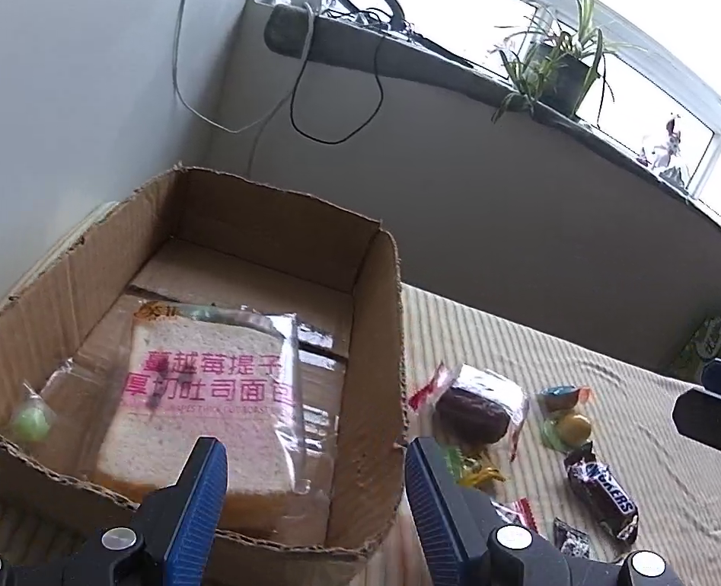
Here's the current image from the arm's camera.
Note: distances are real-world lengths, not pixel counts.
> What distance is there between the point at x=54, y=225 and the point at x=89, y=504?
approximately 10.1 inches
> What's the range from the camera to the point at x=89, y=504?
approximately 4.6 inches
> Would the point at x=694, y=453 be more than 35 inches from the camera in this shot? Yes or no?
no
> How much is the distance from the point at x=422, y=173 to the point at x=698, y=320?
approximately 29.9 inches
